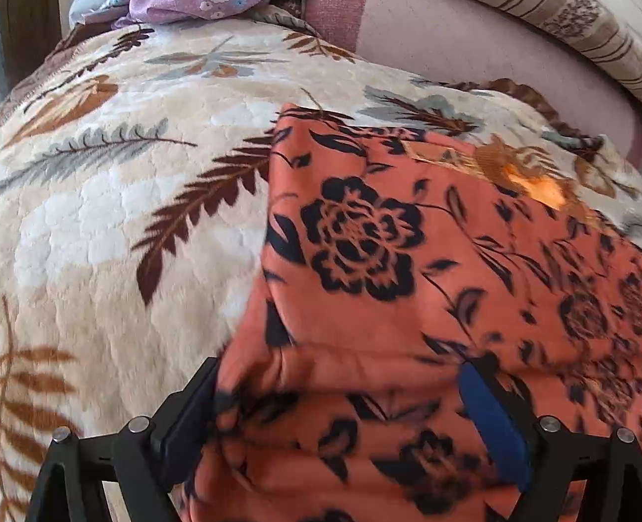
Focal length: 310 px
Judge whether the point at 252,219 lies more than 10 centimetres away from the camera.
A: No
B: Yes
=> B: Yes
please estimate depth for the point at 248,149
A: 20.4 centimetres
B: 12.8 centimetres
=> A: 20.4 centimetres
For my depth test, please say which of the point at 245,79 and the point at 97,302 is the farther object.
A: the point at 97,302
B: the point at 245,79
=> B: the point at 245,79
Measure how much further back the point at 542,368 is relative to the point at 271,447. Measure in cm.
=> 2.7 centimetres.
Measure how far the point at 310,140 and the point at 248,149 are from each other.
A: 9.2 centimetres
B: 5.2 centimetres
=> B: 5.2 centimetres
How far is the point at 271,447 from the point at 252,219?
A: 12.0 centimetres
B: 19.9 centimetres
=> A: 12.0 centimetres
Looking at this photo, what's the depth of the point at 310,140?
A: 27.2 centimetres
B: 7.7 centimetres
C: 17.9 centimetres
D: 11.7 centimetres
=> C: 17.9 centimetres
